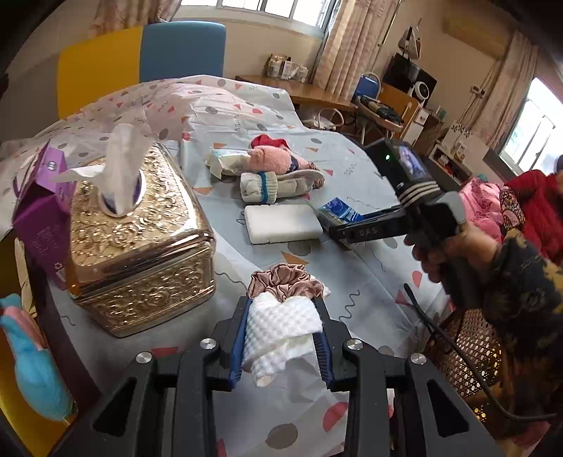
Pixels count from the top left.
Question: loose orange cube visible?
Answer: No.

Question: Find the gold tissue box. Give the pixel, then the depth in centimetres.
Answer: (x=135, y=232), 12.4 cm

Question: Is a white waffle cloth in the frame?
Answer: Yes.

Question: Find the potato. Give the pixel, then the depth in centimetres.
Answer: Not found.

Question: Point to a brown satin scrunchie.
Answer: (x=283, y=280)

